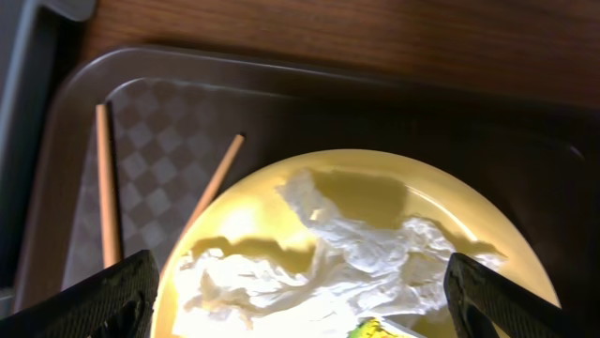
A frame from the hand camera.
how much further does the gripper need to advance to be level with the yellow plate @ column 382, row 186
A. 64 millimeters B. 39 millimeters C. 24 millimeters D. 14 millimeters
A
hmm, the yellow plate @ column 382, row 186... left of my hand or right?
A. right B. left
A
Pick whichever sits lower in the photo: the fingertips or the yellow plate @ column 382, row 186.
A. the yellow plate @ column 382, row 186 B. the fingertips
B
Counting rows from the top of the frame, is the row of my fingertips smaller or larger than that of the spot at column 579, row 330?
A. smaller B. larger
A
